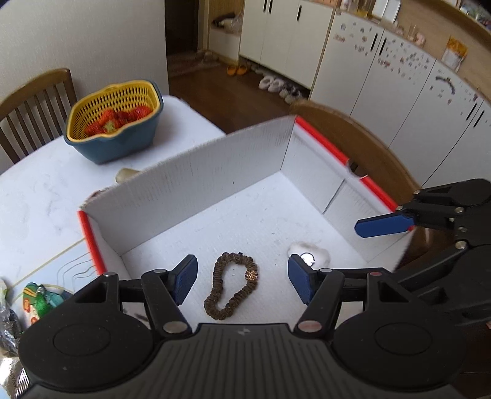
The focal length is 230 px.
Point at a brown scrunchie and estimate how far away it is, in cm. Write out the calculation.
Position in the image: (237, 258)
Edge pixels: (212, 281), (251, 292)
Apparent size = √((251 - 212)² + (292 - 281)²) = 41 px
Real size ≈ 4.6 cm
Depth = focal length × real size / apparent size = 230 × 4.6 / 41 = 25.8 cm
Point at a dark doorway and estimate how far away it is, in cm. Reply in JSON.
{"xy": [181, 13], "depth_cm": 198.7}
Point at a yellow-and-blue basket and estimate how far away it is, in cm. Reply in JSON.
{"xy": [135, 136], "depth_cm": 32.1}
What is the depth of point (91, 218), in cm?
18.7
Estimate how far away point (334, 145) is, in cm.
50.2
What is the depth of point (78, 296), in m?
0.07
